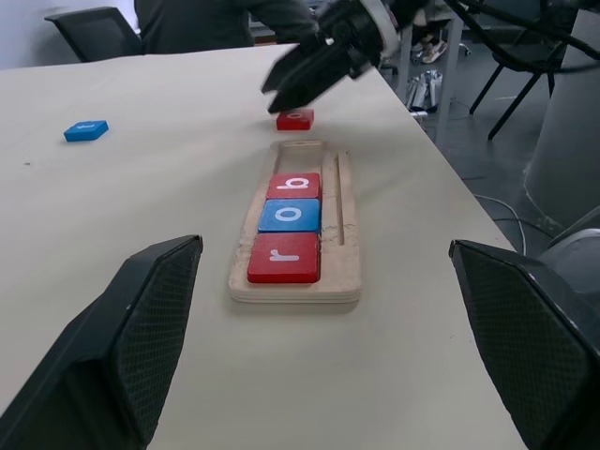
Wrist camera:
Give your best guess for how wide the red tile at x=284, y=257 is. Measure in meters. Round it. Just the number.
0.03
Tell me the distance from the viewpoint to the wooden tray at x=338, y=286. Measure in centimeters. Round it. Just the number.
16
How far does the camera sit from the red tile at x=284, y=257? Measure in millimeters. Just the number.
171
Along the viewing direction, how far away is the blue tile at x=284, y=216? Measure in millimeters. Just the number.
199
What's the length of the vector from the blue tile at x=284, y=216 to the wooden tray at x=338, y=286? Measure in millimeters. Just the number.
57
